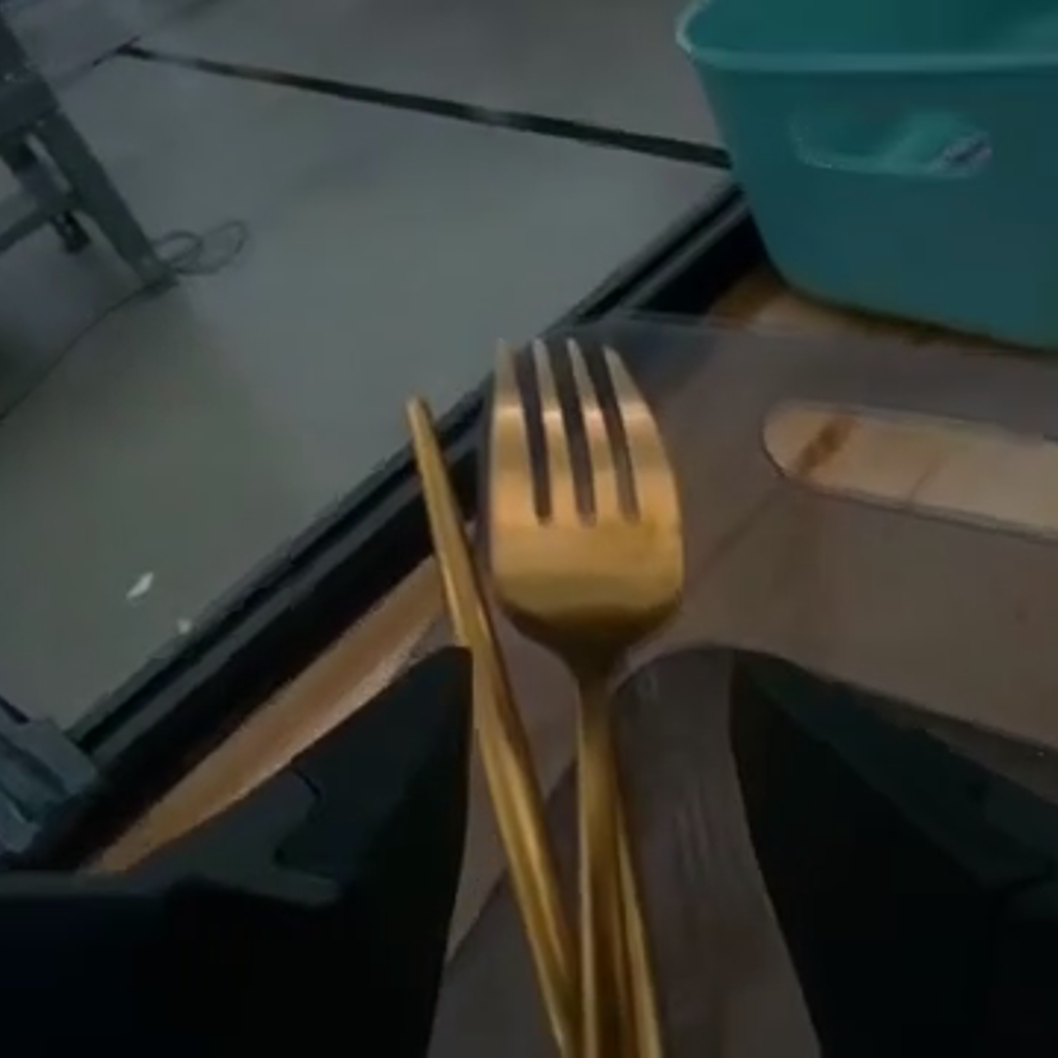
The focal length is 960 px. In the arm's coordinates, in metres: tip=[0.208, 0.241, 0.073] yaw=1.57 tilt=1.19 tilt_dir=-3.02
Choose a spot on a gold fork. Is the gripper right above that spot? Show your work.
Gold fork: at (586, 559)
Where the gripper would land: (733, 979)
Error right in the picture ~ -0.002 m
Error up in the picture ~ 0.022 m
Picture right, in the arm's axes = (cos(yaw), sin(yaw)) = (cos(1.57), sin(1.57)) = (0.001, 1.000)
Picture up, in the arm's axes = (-sin(yaw), cos(yaw)) = (-1.000, 0.001)
Move = error right * picture right + error up * picture up = -0.002 * (0.001, 1.000) + 0.022 * (-1.000, 0.001) = (-0.022, -0.002) m
New position = tip + move = (0.208, 0.241) + (-0.022, -0.002) = (0.186, 0.239) m
Distance to move = sqrt((-0.022)**2 + (-0.002)**2) = 0.022 m
Lined up (within 0.02 m)? 0.022 >= 0.02, so no
